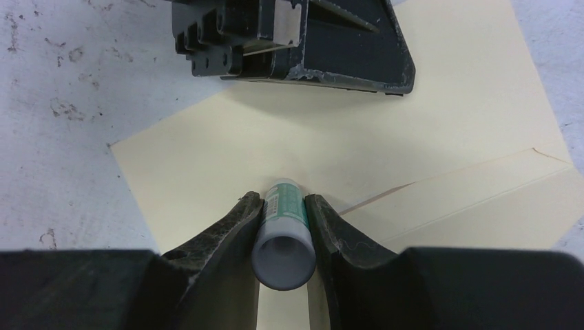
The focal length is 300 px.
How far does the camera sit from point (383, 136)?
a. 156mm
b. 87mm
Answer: a
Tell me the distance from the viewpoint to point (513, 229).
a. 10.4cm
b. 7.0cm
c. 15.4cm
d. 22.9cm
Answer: c
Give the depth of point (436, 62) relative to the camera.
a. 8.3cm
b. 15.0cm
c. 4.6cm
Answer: b
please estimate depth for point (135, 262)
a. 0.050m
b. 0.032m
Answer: b
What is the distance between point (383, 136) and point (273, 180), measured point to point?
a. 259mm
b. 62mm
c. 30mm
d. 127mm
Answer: b
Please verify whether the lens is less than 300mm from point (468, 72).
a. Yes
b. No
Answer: a
